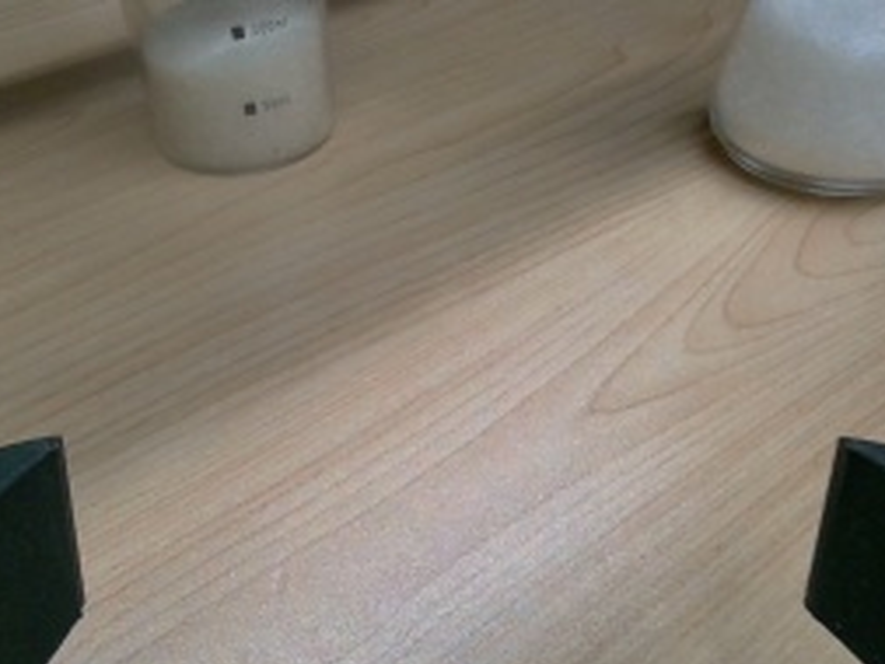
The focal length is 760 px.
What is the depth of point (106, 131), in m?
0.355
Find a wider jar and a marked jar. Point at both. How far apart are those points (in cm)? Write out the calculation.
Wider jar: pixel (858, 89), depth ~ 26.7 cm
Marked jar: pixel (232, 82), depth ~ 30.4 cm
Gap across the image ~ 22.9 cm
Depth gap = 30.4 - 26.7 = 3.7 cm
Distance = sqrt(gap across the image**2 + depth gap**2) = sqrt(22.9**2 + 3.7**2) = 23.2 cm
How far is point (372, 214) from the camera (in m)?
0.297
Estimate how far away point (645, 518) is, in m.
0.195
